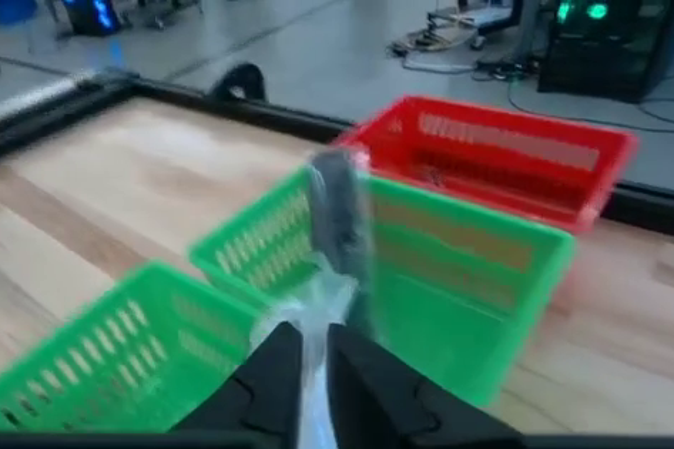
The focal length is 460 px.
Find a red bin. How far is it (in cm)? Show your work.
Location: (533, 166)
Opposite edges: (377, 116), (612, 187)
Apparent span = √((612 - 377)² + (187 - 116)²) = 245 px
Actual span ≈ 15.5 cm
Depth = focal length · actual span / apparent span = 460 · 15.5 / 245 = 29.1 cm
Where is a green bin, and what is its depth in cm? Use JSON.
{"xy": [470, 262], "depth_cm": 24.8}
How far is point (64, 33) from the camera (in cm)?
470.3
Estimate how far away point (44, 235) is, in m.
0.369
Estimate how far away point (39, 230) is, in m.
0.378
